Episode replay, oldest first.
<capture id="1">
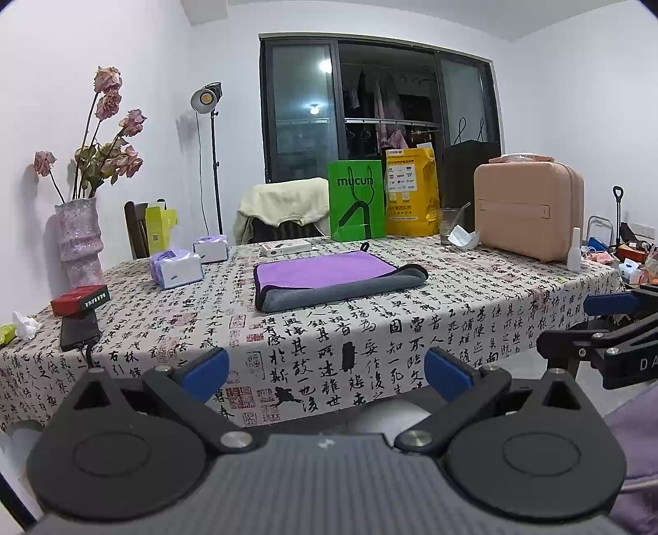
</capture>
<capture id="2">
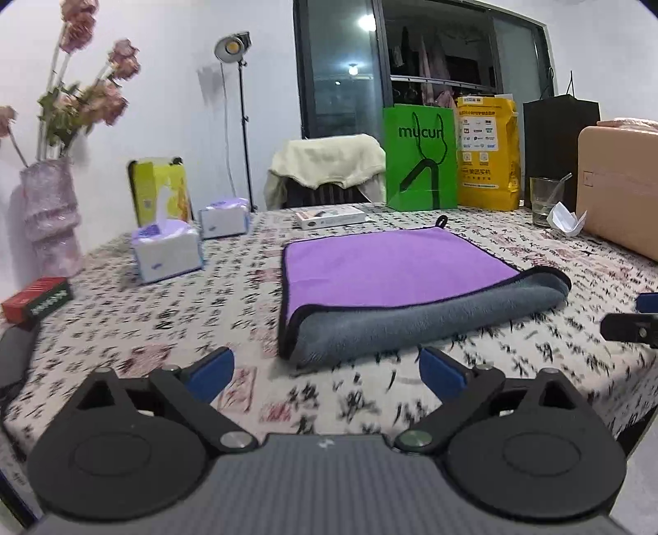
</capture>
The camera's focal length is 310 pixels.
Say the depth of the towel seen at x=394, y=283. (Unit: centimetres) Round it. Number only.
32
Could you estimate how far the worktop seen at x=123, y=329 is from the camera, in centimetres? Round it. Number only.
26
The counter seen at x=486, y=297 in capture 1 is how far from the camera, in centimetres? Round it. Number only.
43
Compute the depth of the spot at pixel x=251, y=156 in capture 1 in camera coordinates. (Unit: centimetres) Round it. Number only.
212
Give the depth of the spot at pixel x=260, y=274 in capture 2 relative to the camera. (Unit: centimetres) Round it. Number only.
39
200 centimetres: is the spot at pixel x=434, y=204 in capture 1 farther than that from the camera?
no
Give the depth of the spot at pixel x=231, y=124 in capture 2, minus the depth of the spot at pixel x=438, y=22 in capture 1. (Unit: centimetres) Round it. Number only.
-45
